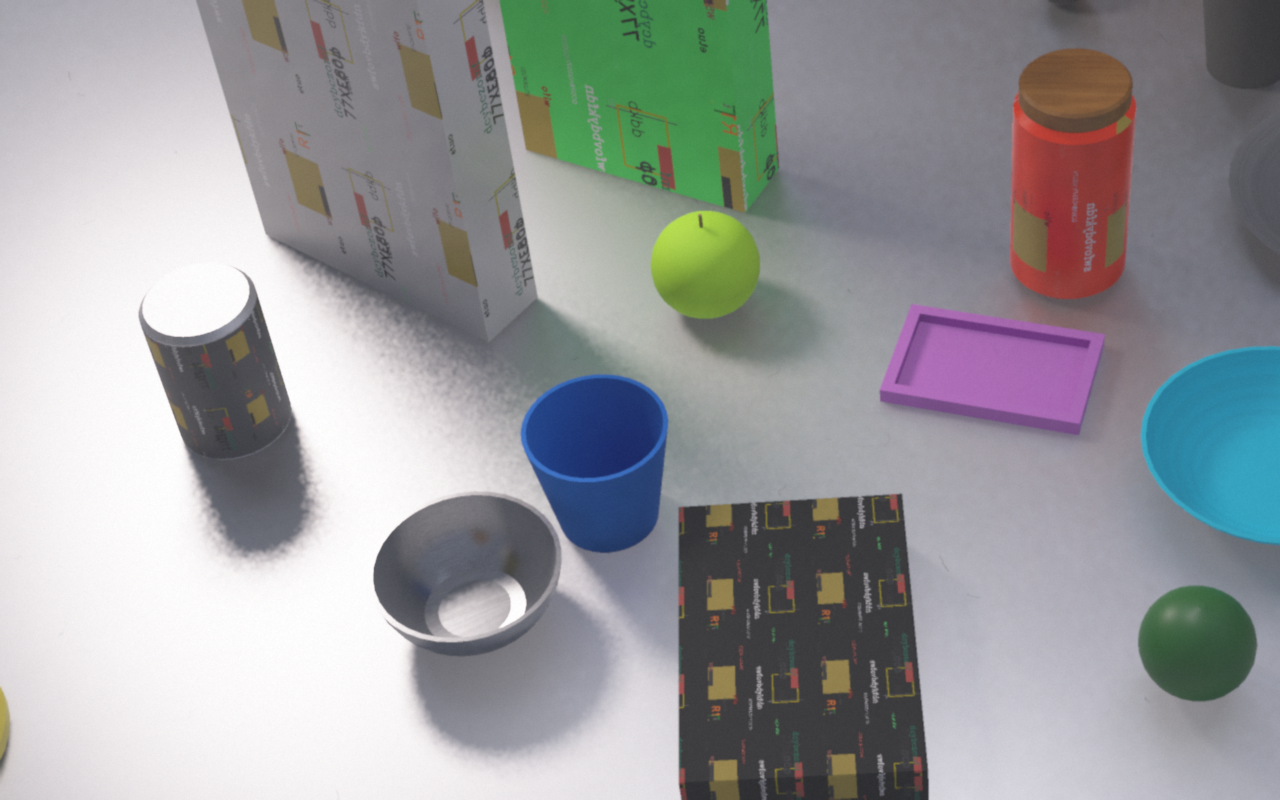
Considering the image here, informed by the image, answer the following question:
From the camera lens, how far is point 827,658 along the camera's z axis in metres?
1.210

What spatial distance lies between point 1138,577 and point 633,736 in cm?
30.6

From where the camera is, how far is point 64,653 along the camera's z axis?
1324 mm

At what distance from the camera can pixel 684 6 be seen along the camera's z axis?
143.5cm

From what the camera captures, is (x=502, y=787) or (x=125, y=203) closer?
(x=502, y=787)

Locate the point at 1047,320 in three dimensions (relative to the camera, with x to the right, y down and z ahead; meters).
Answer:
(0.263, -0.051, 1.436)

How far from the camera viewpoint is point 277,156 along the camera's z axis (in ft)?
4.905

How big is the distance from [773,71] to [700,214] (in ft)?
0.857

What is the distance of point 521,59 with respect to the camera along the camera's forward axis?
60.97 inches

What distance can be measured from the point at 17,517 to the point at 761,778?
21.05 inches

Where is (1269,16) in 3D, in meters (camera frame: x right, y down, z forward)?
(0.431, -0.263, 1.523)

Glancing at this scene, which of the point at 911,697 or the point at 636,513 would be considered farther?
the point at 636,513

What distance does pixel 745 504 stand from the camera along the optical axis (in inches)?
50.95

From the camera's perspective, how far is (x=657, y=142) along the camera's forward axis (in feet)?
5.038

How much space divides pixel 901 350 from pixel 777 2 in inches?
15.97

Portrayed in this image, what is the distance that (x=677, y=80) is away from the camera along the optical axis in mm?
1484

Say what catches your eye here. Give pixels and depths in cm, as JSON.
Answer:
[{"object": "bowl", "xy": [466, 572], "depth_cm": 133.0}, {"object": "box", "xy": [798, 652], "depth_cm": 121.5}]

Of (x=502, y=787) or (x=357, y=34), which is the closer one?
(x=502, y=787)
